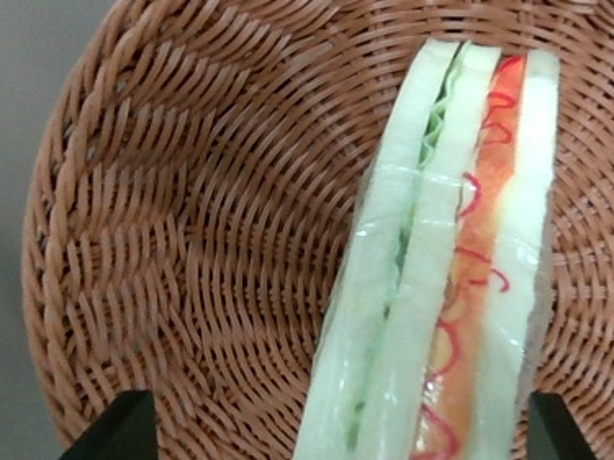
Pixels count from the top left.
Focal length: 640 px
the depth at the sandwich at (439, 320)? Use centimeters. Answer in JSON.
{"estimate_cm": 15.4}
Quick one: depth of the point at (369, 215)? Use centimeters. Answer in JSON.
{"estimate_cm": 17.7}
What's the camera depth reading for the point at (269, 297)? Use centimeters. Answer in JSON.
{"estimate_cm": 26.0}
Estimate how far the sandwich at (439, 320) lies from the point at (171, 401) in the physical scene. Use centimeters. Answer in JSON.
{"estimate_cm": 14.4}
i need the depth for the point at (76, 10)
Use centimeters. Answer in JSON.
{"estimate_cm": 25.8}
Measure how far the point at (369, 215) and the point at (76, 10) are from each other. Use centimeters. Answer in JSON.
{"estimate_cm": 15.8}
Camera-to-point at (288, 418) range? Use centimeters. Answer in JSON.
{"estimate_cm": 26.9}
Along the viewing direction, how far away is the point at (189, 267)? Use centimeters. Answer in JSON.
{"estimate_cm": 26.3}
